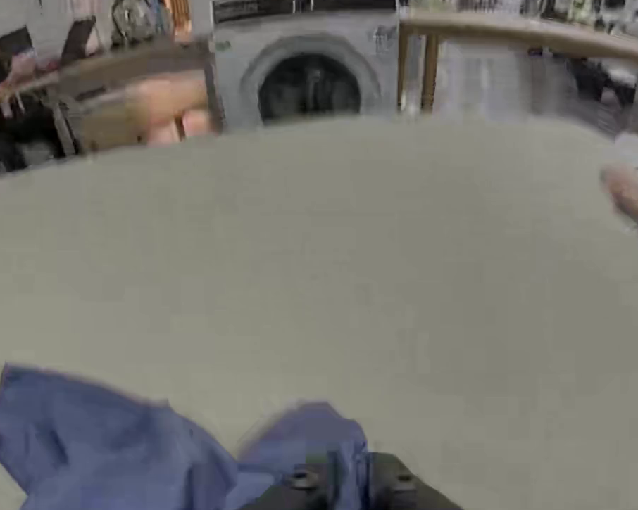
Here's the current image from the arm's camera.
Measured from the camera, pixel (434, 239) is 46 cm away.
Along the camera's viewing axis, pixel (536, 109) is 313 cm out.
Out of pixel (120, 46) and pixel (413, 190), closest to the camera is pixel (413, 190).
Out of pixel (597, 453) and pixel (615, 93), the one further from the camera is pixel (615, 93).
